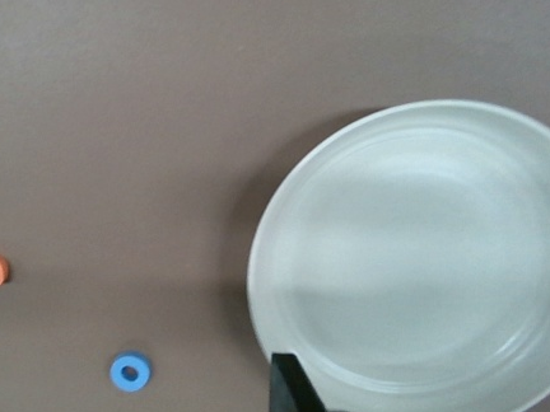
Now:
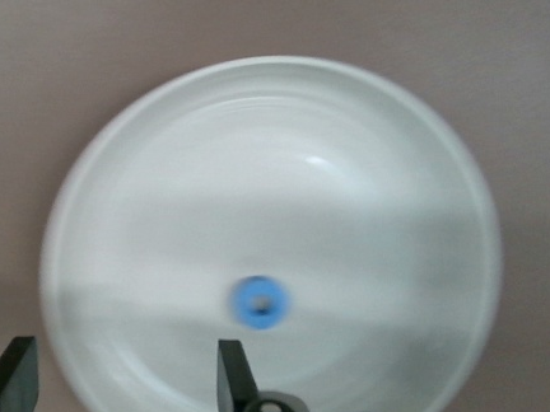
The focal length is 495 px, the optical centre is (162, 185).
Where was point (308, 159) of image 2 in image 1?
[449, 177]
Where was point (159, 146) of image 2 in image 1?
[327, 177]
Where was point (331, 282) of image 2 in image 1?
[472, 274]
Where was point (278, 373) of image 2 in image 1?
[429, 350]
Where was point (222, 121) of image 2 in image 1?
[376, 152]
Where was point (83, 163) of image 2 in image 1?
[276, 197]
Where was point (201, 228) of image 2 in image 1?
[362, 238]
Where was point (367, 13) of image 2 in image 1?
[492, 53]
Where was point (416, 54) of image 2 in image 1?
[537, 82]
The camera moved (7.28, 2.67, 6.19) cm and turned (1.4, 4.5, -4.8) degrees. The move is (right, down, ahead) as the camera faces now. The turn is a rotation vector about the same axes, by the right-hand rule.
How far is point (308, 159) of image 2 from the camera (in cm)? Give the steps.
Match in image 1: (449, 177)
Lens distortion: small
Corrected for the turn = (449, 177) rotated by (-1.4, -4.5, 4.8) degrees = (399, 211)
Disparity in x = 399 − 308 = 91 px
Pixels from centre = 399 − 162 = 237 px
Depth = (focal length × move right − pixels from centre × move ahead) ÷ disparity = (495 × 7.28 − 237 × 6.19) ÷ 91 = (3603.6 − 1467.03) ÷ 91 = 2136.57 ÷ 91 = 23.5 cm
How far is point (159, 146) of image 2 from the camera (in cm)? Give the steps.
Match in image 1: (327, 177)
Lens distortion: small
Corrected for the turn = (327, 177) rotated by (-1.4, -4.5, 4.8) degrees = (284, 201)
Disparity in x = 284 − 159 = 125 px
Pixels from centre = 284 − 162 = 122 px
Depth = (focal length × move right − pixels from centre × move ahead) ÷ disparity = (495 × 7.28 − 122 × 6.19) ÷ 125 = (3603.6 − 755.18) ÷ 125 = 2848.42 ÷ 125 = 22.8 cm
